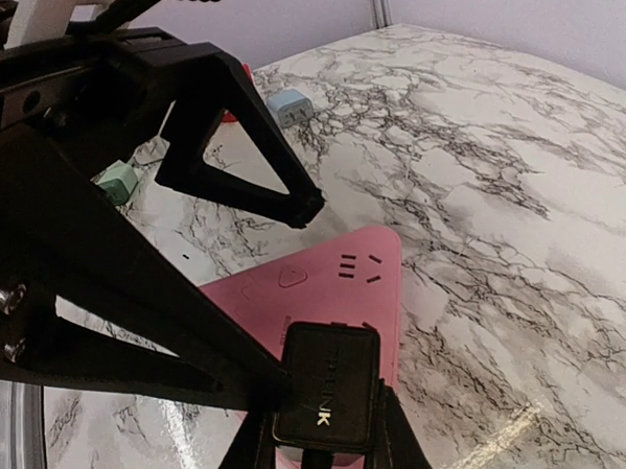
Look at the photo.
The picture puts the point at column 208, row 452 at a depth of 16.0 centimetres.
From the camera's viewpoint, the farther of the point at column 317, row 232 and the point at column 224, row 181 is the point at column 317, row 232.
Between the point at column 317, row 232 and the point at column 224, row 181, the distance is 11.4 centimetres.
From the viewpoint of this photo, the point at column 264, row 280 is 18.2 centimetres away.
